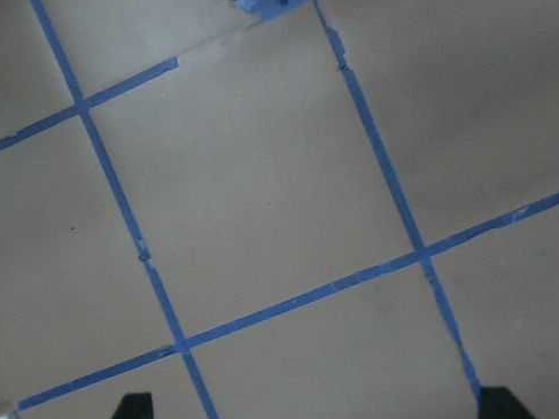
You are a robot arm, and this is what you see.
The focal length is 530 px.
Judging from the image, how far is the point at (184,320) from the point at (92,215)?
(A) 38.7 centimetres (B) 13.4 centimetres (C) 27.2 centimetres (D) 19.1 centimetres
B
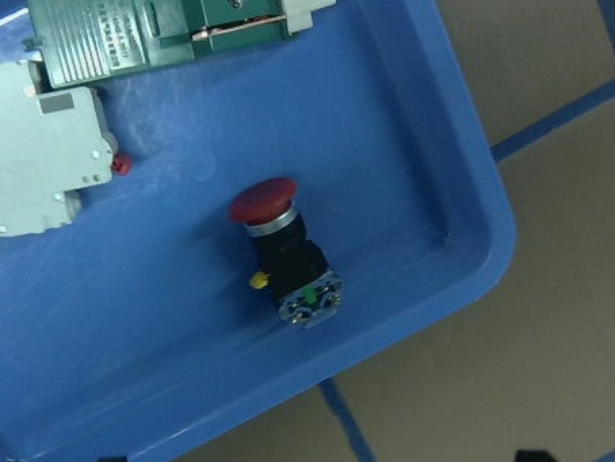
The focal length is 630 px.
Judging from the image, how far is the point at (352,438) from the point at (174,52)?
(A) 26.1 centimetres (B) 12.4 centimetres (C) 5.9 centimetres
A
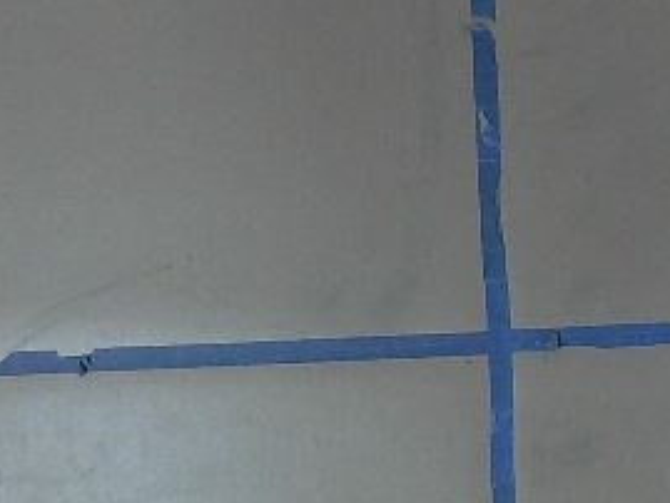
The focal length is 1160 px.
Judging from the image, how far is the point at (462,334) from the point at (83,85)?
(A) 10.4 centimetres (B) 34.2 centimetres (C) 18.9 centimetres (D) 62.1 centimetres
C
